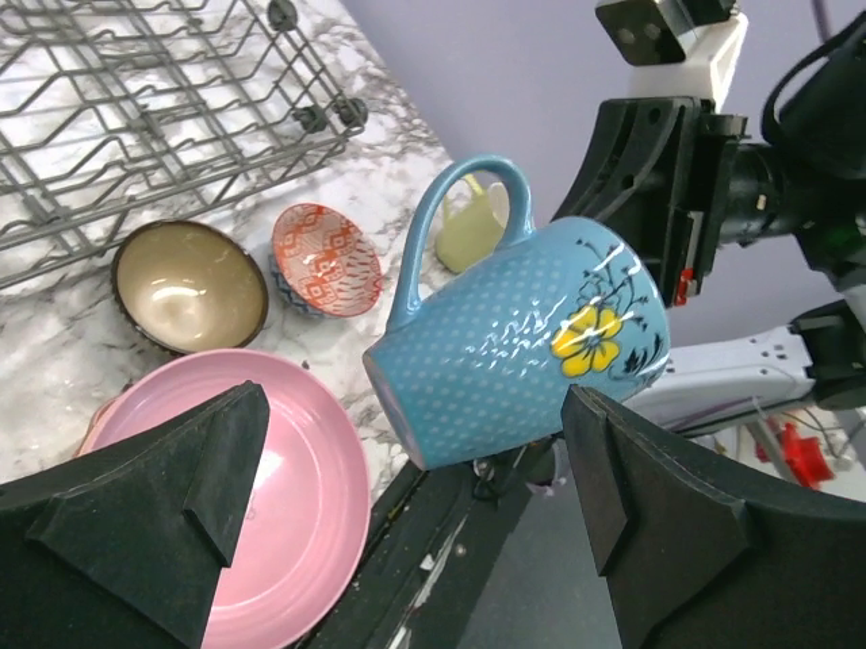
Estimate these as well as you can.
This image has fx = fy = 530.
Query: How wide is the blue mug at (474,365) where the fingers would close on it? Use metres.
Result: 0.108 m
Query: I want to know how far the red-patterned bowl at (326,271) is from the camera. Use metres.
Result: 0.544 m
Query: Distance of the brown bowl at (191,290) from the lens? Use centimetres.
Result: 43.5 cm
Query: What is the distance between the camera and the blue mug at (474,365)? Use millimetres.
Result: 183 mm
